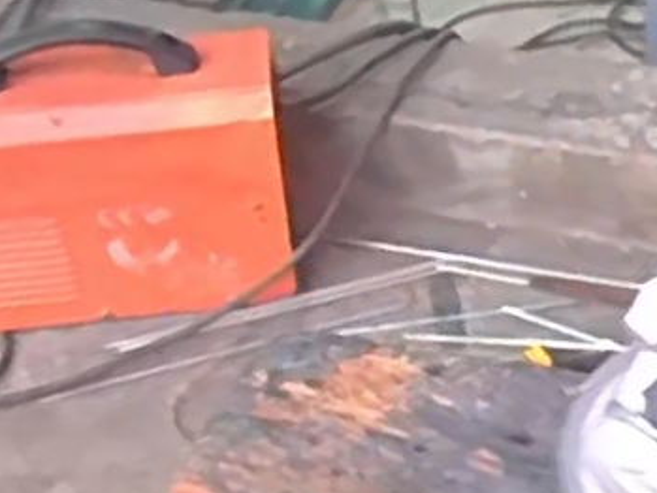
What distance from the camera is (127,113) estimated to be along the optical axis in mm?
1023

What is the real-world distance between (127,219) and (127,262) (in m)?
0.047

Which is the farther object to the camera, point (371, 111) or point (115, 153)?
point (371, 111)

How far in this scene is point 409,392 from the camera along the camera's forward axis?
18.41 inches

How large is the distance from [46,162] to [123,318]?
16.4 centimetres

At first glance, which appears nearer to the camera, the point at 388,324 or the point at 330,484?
the point at 330,484

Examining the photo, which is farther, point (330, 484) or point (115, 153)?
point (115, 153)

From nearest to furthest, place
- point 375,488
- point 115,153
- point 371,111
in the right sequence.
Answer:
1. point 375,488
2. point 115,153
3. point 371,111

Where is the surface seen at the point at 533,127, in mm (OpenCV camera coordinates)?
(180, -105, 1127)

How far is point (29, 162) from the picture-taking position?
103.7cm

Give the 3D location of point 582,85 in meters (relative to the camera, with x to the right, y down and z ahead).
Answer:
(0.229, -0.145, 1.152)

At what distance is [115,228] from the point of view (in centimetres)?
107.5

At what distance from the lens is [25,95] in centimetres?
104.2

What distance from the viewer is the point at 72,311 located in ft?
3.672

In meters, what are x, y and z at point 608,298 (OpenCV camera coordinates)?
(0.233, 0.043, 1.060)

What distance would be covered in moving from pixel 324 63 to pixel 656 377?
2.907 ft

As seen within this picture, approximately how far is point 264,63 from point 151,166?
0.124 metres

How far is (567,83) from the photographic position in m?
1.156

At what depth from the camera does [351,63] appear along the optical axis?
1.192 meters

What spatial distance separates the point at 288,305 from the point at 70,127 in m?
0.240

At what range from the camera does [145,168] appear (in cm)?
103.8

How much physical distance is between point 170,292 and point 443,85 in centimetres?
31.1

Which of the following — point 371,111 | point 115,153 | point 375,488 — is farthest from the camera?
point 371,111
